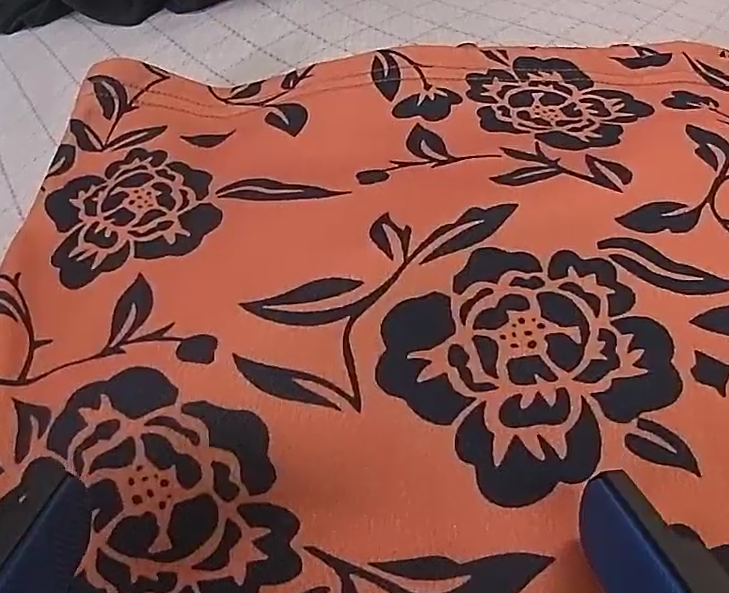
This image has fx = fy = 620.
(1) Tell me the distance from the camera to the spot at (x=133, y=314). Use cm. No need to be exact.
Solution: About 17 cm.
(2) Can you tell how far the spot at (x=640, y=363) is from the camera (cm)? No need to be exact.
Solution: About 14 cm.
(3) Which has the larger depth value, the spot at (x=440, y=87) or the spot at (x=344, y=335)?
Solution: The spot at (x=440, y=87).
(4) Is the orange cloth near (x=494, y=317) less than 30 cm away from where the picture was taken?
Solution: Yes.
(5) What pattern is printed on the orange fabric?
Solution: It has a print of dark flowers, leaves and stems.
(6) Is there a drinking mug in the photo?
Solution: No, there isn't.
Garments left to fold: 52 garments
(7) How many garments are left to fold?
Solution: There are 52 garments left to fold.
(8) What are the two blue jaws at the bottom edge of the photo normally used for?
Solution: Gripping and picking things up
